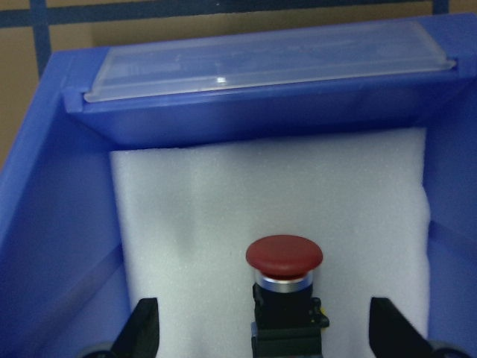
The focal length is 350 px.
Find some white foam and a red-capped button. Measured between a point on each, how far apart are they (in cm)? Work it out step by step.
White foam: pixel (346, 192), depth ≈ 19.0 cm
Red-capped button: pixel (280, 256), depth ≈ 16.7 cm
Gap in the image plane ≈ 5.0 cm
Depth gap = 19.0 - 16.7 = 2.3 cm
Straight-line distance = √(gap in the image plane² + depth gap²) = √(5.0² + 2.3²) = 5.5 cm
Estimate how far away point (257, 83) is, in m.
0.149
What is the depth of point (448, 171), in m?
0.170
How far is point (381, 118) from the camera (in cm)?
17.8
